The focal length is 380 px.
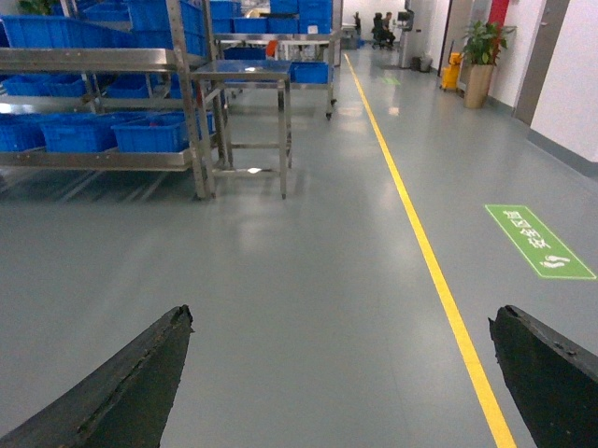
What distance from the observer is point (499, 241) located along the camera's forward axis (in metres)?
2.03

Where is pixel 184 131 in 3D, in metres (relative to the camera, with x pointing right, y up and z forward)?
(-0.743, 0.618, 2.295)

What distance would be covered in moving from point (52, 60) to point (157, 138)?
0.61 m

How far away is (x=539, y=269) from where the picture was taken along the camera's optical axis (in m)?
1.81

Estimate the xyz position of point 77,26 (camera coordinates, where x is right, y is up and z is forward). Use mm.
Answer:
(-1197, 1077, 1958)

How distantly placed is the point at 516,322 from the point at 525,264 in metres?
2.04

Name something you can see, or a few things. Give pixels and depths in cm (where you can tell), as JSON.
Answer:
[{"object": "green floor sign", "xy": [539, 241], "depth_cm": 203.7}, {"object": "potted plant", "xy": [481, 51]}]

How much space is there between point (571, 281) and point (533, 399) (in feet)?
6.65

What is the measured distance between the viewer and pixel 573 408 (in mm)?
76

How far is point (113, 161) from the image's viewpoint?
2172 millimetres

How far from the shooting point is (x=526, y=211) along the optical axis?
7.690ft

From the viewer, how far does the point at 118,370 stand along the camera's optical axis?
7.3cm

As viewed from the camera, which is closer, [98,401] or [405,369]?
[98,401]

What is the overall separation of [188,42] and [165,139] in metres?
0.69

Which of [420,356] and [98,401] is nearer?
[98,401]

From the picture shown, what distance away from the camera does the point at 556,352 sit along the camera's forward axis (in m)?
0.08

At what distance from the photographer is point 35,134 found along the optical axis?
2.23m
